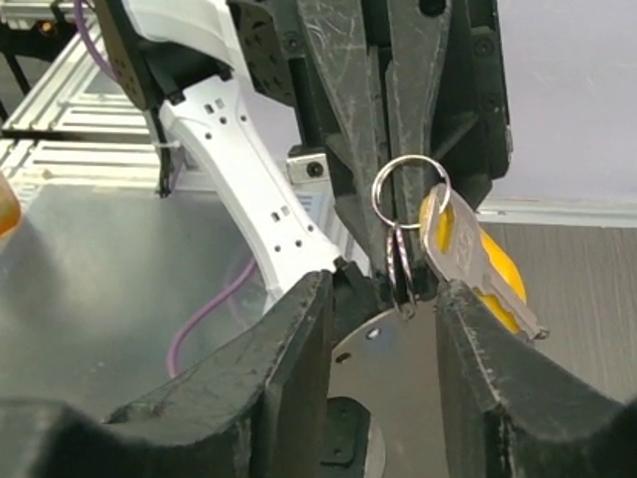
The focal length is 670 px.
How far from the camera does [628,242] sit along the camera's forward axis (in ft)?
2.471

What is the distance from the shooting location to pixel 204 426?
0.228ft

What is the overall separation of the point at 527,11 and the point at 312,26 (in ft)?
1.900

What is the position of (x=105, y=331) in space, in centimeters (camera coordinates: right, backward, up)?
(-22.6, -74.8, -9.8)

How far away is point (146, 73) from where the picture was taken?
1.736ft

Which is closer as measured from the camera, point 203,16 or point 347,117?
point 347,117

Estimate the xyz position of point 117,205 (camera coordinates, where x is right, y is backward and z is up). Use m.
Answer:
(-0.254, -0.882, 0.044)

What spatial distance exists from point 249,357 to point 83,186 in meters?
0.872

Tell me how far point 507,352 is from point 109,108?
3.347ft

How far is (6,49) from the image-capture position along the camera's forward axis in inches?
52.62

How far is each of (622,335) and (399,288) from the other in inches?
23.85

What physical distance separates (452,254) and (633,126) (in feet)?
2.363

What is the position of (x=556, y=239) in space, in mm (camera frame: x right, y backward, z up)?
(286, -771, 0)

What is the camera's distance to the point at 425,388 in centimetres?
16.8

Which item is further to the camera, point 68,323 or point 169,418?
point 68,323

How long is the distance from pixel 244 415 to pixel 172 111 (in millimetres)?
499

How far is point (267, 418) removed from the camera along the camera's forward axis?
0.075 m

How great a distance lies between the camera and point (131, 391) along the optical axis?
0.692 meters

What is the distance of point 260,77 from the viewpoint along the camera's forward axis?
14.37 inches

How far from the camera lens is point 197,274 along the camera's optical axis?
0.790 m

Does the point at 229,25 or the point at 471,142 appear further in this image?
the point at 229,25

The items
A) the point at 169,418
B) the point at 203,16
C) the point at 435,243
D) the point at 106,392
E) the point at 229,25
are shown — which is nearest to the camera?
the point at 169,418

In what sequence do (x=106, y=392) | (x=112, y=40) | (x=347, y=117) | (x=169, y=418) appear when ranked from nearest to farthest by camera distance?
1. (x=169, y=418)
2. (x=347, y=117)
3. (x=112, y=40)
4. (x=106, y=392)
